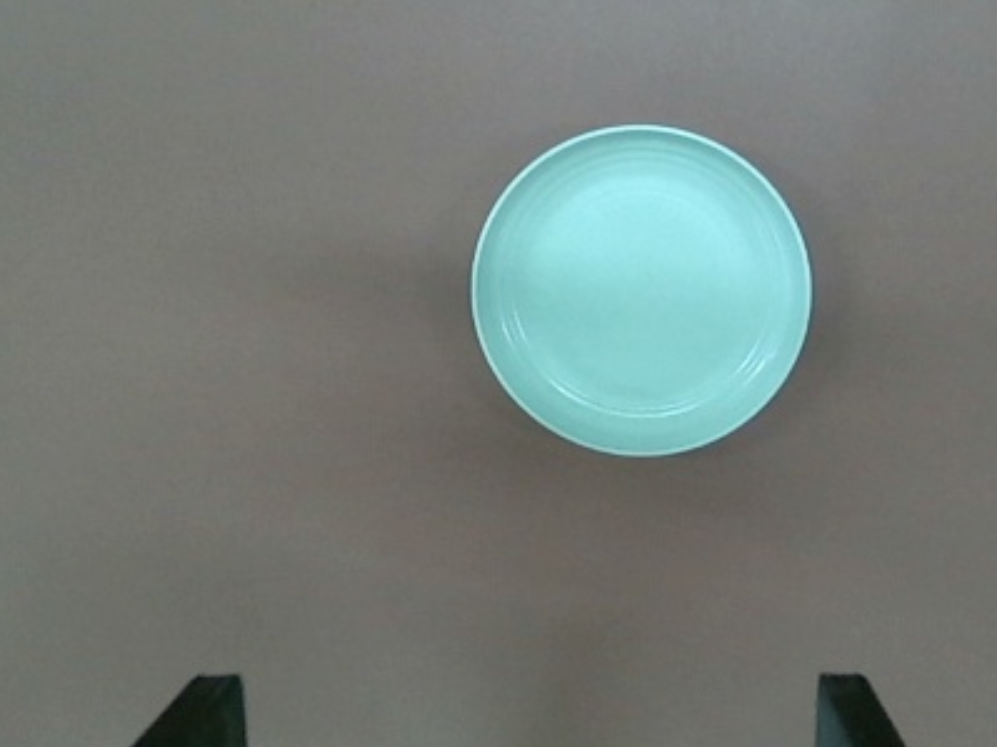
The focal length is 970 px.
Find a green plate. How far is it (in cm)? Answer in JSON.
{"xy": [640, 273], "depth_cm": 58.4}
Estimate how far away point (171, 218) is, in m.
0.60
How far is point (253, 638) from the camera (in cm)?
67.2
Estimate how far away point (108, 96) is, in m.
0.58
